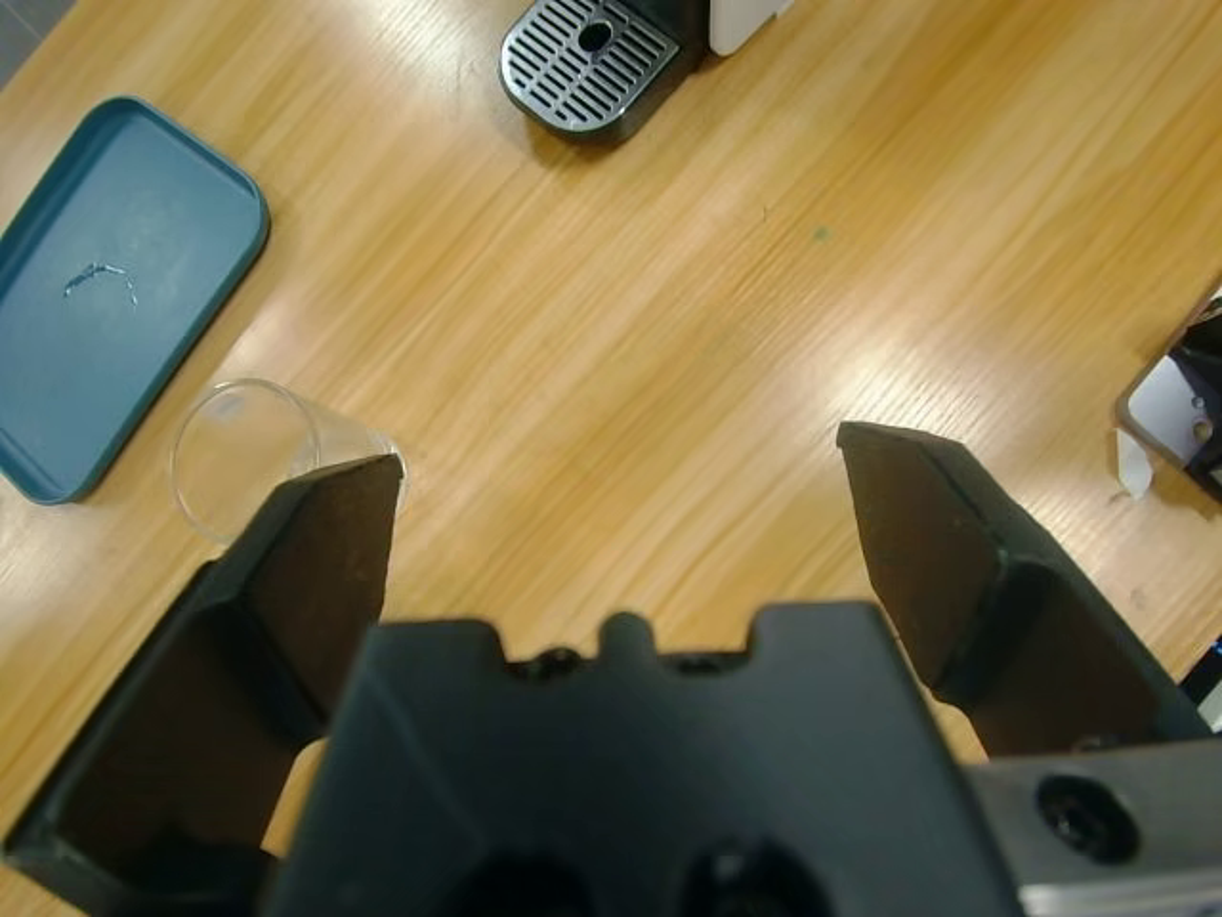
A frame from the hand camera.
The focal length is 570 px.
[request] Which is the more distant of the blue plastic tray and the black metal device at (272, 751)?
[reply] The blue plastic tray
